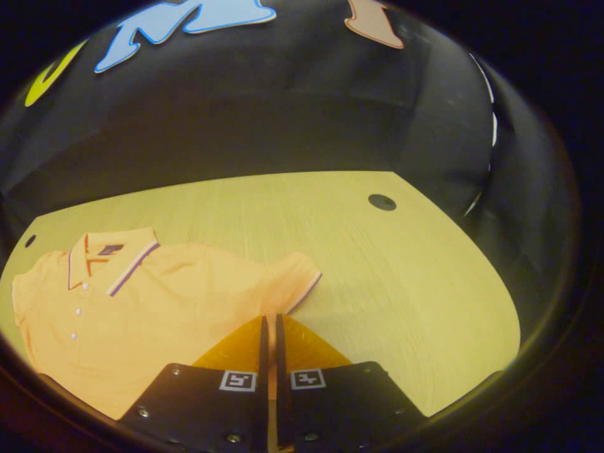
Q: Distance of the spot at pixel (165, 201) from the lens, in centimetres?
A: Approximately 28.8 centimetres.
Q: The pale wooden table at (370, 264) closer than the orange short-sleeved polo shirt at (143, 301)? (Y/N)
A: N.
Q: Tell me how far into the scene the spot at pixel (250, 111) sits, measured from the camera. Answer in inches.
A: Approximately 11.0 inches.
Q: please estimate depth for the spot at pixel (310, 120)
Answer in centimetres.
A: Approximately 32.2 centimetres.
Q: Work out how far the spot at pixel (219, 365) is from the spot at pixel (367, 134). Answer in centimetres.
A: Approximately 45.7 centimetres.
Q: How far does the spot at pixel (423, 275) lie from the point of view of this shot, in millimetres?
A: Approximately 212 millimetres.
